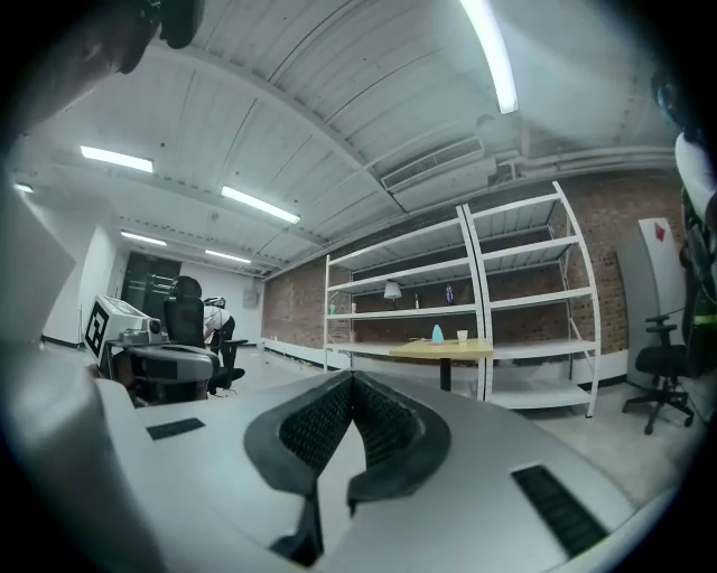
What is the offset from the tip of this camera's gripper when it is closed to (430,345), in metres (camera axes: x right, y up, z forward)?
(0.554, -0.344, 1.024)

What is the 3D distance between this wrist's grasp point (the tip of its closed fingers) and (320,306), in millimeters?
3644

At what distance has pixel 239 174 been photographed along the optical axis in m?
1.834

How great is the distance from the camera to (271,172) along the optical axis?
191.8cm

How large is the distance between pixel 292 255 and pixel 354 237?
2472 millimetres

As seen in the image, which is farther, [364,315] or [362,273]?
[362,273]

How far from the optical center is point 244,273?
5468mm

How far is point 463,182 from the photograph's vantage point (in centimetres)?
168.1

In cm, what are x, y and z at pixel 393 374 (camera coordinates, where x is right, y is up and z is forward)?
(57.0, -122.7, 229.0)

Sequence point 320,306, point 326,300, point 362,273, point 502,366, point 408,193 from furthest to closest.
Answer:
point 320,306 → point 362,273 → point 326,300 → point 408,193 → point 502,366

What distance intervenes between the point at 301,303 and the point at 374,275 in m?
2.256

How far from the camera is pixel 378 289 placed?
2595 millimetres

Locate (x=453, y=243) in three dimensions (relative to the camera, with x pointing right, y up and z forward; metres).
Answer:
(1.233, 0.585, 1.914)

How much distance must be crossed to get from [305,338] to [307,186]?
10.467 feet

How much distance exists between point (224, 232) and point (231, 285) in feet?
9.000

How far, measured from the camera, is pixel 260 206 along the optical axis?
2.017 m

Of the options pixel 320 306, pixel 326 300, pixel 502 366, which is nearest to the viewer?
pixel 502 366

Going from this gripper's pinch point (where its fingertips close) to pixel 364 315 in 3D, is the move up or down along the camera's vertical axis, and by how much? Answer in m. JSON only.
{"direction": "down", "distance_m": 0.246}

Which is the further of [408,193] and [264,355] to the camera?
[264,355]

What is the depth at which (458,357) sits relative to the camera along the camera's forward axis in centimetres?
76.1

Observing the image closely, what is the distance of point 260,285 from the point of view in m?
6.142

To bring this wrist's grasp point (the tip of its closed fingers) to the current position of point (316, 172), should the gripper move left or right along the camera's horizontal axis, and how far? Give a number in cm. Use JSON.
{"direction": "left", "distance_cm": 50.4}

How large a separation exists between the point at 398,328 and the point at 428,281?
79.1cm

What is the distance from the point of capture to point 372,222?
126.65 inches

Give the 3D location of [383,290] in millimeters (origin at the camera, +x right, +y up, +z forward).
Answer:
(451, -7, 2607)

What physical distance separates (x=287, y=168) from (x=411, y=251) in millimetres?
1998

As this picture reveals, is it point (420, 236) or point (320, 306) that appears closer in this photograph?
point (420, 236)
